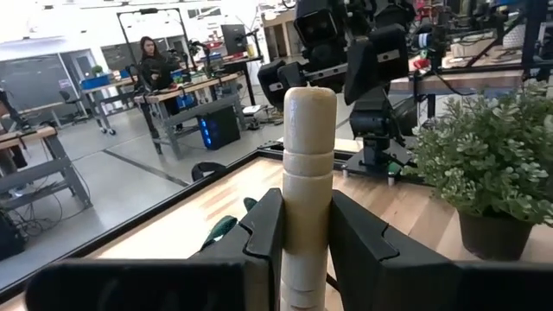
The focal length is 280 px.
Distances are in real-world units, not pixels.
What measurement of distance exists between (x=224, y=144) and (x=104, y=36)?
10.850 feet

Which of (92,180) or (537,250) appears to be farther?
(92,180)

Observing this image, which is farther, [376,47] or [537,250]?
[537,250]

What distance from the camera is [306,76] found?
1.227 feet

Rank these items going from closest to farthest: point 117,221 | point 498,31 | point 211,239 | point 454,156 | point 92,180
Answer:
point 211,239
point 454,156
point 498,31
point 117,221
point 92,180

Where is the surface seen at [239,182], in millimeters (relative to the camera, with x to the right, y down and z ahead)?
(-102, 66, 741)

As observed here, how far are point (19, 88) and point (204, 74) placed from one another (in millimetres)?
3158

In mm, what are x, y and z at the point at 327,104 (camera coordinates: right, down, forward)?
(16, -17, 91)

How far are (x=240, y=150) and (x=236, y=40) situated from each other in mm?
1935

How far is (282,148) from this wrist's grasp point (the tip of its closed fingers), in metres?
0.767

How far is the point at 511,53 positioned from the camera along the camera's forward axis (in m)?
1.504

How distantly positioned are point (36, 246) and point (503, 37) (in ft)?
12.344

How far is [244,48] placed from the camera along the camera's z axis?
14.691ft

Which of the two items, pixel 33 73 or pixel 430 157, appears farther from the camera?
pixel 33 73

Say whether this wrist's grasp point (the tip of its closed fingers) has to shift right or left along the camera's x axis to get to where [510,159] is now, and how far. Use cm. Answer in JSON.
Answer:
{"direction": "right", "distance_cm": 22.6}

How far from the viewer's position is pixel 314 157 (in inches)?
3.64

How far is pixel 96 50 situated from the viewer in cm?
491.9

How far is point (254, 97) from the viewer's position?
518.3 cm

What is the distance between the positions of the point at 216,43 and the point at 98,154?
264.5 cm

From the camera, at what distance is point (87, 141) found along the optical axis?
4.778 meters

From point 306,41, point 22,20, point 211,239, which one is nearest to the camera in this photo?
point 211,239

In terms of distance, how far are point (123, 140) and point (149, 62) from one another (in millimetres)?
1968

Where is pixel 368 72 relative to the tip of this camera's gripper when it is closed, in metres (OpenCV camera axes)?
(0.098, -0.120, 0.223)

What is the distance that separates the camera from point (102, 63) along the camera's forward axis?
4998mm

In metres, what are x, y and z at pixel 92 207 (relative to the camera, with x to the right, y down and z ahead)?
(-1.875, 0.505, 2.803)

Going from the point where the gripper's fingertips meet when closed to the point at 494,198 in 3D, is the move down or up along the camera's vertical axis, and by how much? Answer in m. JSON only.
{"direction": "down", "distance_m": 0.025}

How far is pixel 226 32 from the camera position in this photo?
424.9 cm
